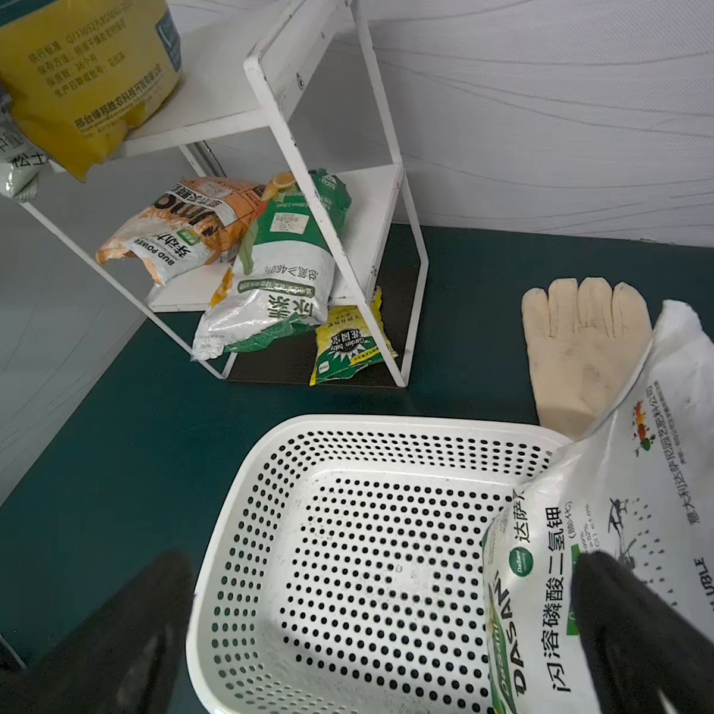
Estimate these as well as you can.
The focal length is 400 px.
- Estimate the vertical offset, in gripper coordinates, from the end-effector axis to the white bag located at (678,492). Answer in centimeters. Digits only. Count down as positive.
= 5.4
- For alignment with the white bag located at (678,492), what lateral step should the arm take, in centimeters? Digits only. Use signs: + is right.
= 14.4
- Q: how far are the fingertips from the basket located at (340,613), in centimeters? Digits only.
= 36.3
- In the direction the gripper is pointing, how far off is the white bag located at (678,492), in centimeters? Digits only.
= 8.1
